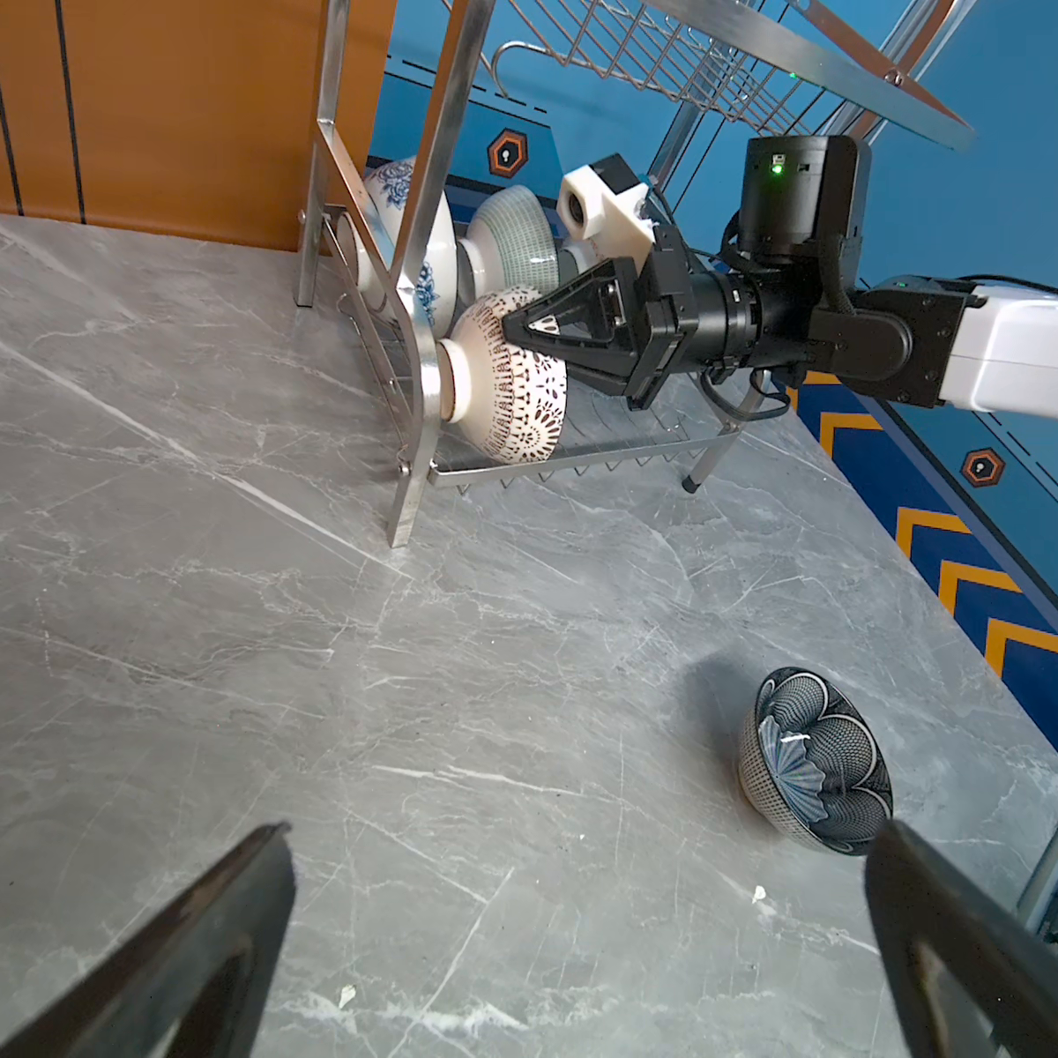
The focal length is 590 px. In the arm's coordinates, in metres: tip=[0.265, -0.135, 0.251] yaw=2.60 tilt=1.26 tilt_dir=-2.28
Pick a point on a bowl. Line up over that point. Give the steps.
Bowl: at (811, 762)
Spot straight below the gripper: (329, 1015)
Error right in the image ≈ 0.301 m
Error up in the image ≈ 0.149 m
Image right, in the arm's axes = (cos(yaw), sin(yaw)) = (cos(2.60), sin(2.60)) = (-0.857, 0.516)
Image up, in the arm's axes = (-sin(yaw), cos(yaw)) = (-0.516, -0.857)
Move = error right × image right + error up × image up = 0.301 × (-0.857, 0.516) + 0.149 × (-0.516, -0.857) = (-0.335, 0.028) m
New position = tip + move = (0.265, -0.135) + (-0.335, 0.028) = (-0.070, -0.107) m
Distance to move = √((-0.335)² + 0.028²) = 0.336 m
Lined up before the move (within 0.02 m)? 0.336 ≥ 0.02, so no
